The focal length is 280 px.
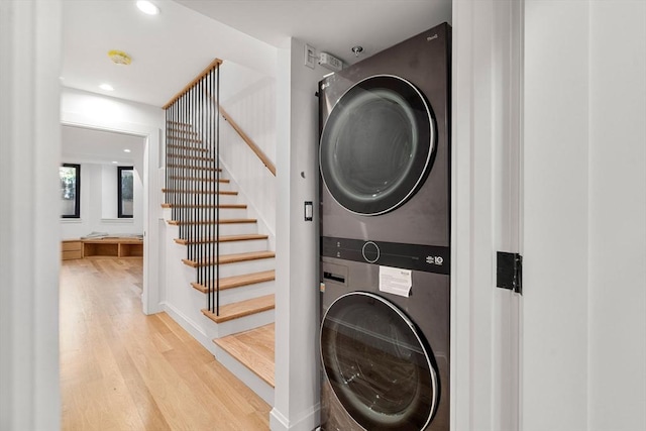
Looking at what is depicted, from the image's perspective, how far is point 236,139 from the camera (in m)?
3.53

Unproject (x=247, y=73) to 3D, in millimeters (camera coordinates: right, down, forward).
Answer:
(-848, -1605, 3213)

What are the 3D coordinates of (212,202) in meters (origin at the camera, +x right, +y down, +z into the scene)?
(-1.12, -0.13, 2.88)

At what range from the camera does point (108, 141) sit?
14.2 feet

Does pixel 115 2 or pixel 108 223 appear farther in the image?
pixel 108 223

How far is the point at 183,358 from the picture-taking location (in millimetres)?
2232

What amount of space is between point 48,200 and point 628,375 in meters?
1.02

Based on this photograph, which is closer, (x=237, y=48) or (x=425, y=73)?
(x=425, y=73)

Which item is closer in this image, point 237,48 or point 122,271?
point 237,48

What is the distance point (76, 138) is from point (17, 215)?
5.06 metres

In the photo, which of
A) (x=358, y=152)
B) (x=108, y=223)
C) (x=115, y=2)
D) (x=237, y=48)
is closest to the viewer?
(x=358, y=152)

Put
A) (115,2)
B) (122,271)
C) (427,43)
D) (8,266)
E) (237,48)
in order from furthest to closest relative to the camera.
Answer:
(122,271), (237,48), (115,2), (427,43), (8,266)

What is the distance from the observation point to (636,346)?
534mm

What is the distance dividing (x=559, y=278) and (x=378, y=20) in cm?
125

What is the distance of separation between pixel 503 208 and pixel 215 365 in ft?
7.23

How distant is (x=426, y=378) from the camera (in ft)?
3.36

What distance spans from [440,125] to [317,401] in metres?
1.51

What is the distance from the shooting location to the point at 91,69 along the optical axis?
7.39ft

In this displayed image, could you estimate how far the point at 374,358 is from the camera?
119 cm

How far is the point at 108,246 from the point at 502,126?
8394 millimetres

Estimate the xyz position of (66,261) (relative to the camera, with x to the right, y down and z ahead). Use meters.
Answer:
(-5.61, 1.01, 6.22)

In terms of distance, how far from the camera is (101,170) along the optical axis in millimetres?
7246

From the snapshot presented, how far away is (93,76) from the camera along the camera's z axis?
2.38 m
